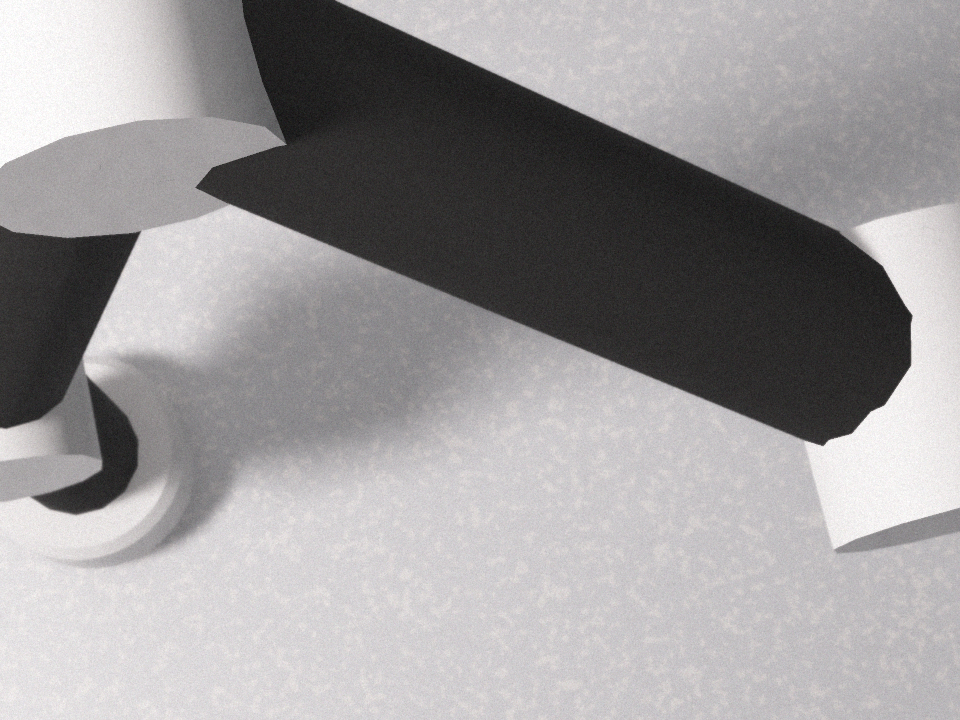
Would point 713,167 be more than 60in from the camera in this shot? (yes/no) no
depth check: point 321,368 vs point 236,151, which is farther point 321,368
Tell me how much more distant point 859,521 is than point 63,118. 3.1in
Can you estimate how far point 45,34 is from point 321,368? 16.8in
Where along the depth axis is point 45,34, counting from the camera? 13.5in
